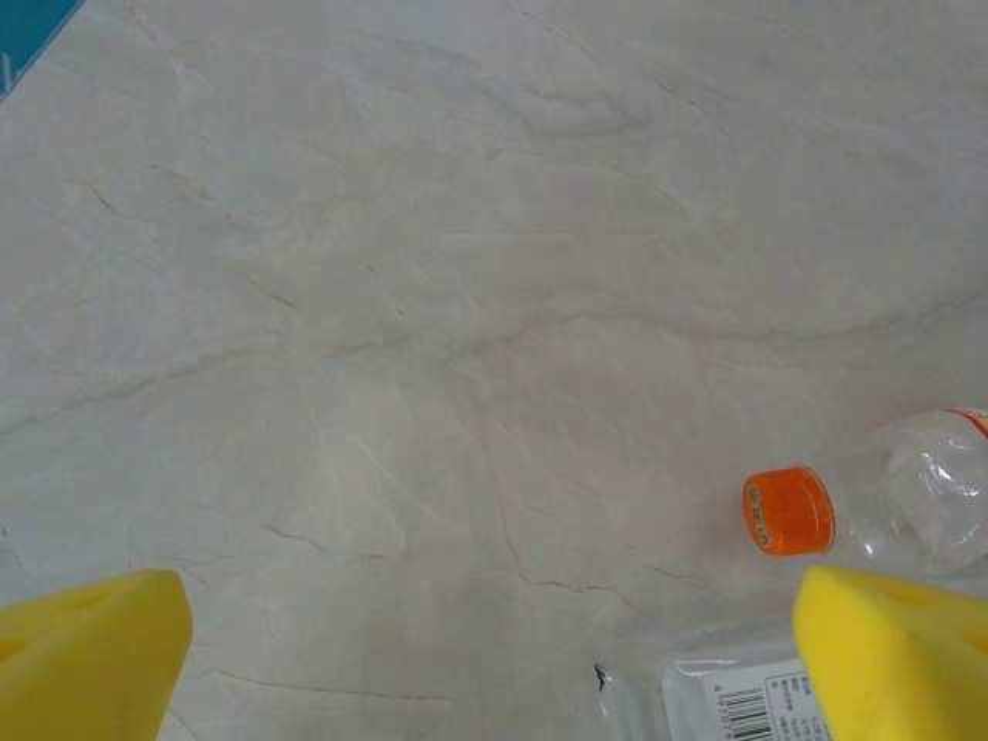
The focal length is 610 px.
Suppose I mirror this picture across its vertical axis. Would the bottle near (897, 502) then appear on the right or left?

Left.

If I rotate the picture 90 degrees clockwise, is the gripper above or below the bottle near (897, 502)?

Above.

